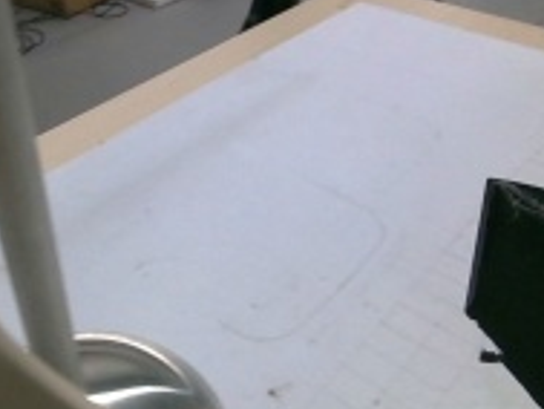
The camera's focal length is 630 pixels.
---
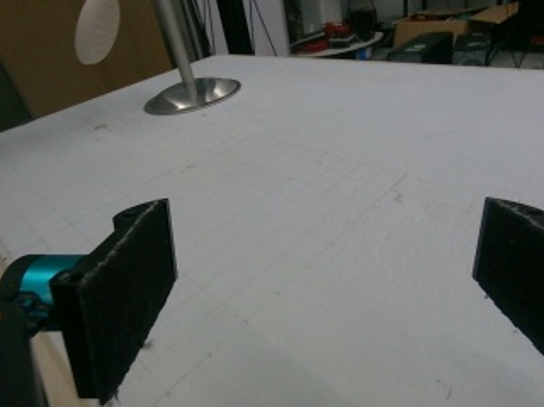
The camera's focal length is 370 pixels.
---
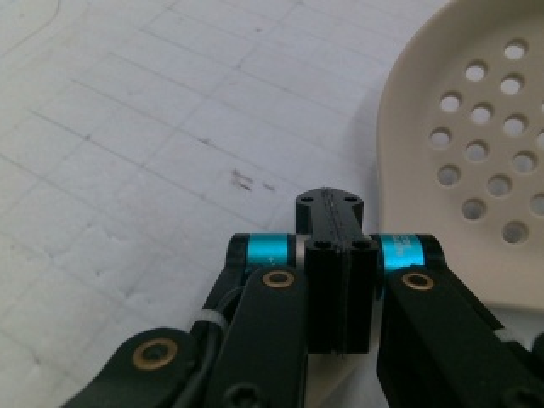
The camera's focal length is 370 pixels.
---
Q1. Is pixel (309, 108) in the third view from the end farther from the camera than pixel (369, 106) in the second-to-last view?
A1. yep

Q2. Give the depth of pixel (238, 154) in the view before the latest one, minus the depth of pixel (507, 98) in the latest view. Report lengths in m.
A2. 0.258 m

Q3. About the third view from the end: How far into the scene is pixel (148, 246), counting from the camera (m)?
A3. 0.408 m

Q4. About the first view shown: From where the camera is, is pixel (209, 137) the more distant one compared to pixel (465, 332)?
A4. yep

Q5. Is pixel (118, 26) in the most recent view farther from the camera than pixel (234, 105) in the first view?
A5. nope

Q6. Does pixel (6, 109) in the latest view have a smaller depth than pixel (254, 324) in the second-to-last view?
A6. yep

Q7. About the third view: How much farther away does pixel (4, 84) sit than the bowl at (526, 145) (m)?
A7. 0.046 m

